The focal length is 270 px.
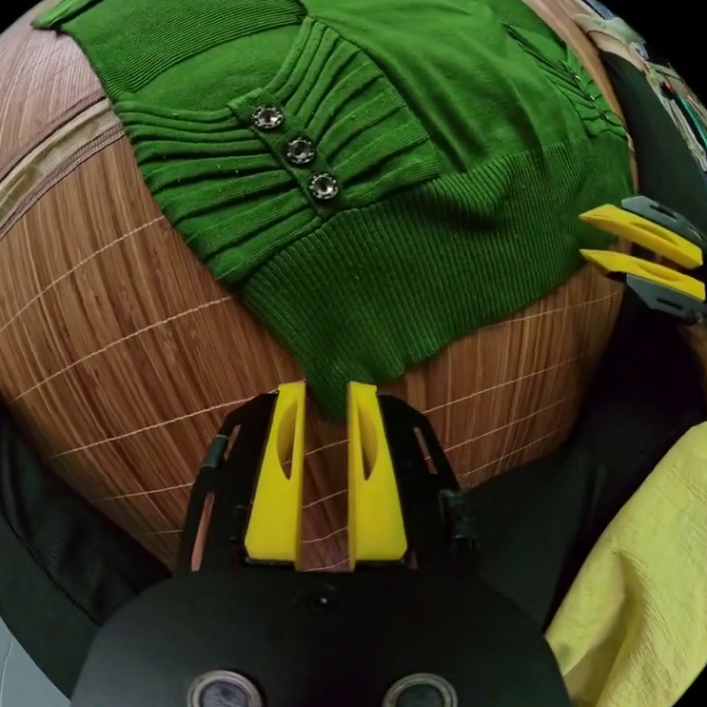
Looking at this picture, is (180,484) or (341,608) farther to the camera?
(180,484)

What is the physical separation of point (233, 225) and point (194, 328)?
0.068 metres

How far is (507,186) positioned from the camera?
6.27 inches

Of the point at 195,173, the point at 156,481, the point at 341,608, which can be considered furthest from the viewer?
the point at 156,481

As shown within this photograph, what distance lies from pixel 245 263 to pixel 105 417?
6.56 inches

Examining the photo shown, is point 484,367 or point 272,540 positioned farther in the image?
point 484,367

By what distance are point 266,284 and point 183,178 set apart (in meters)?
0.079

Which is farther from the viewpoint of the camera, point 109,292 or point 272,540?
point 109,292

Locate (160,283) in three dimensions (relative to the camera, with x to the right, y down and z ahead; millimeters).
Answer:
(-116, -47, 137)

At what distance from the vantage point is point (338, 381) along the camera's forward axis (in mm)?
178

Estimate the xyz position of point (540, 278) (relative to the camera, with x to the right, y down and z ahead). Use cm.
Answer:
(15.9, -6.7, 19.6)

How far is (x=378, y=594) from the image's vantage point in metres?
0.041

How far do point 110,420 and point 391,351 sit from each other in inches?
8.75

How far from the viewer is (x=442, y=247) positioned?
0.556 ft

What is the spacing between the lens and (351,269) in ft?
0.520

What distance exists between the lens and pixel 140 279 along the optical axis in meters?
0.132

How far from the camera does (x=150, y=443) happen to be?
0.163 metres

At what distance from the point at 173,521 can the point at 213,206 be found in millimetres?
269

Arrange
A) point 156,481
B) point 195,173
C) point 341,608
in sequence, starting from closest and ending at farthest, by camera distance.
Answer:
point 341,608 → point 195,173 → point 156,481

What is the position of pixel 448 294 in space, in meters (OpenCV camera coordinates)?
(0.066, -0.042, 0.181)

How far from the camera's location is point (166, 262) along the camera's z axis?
0.442 feet

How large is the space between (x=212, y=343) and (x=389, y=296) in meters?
0.117

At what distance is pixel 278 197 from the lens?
13.3 centimetres
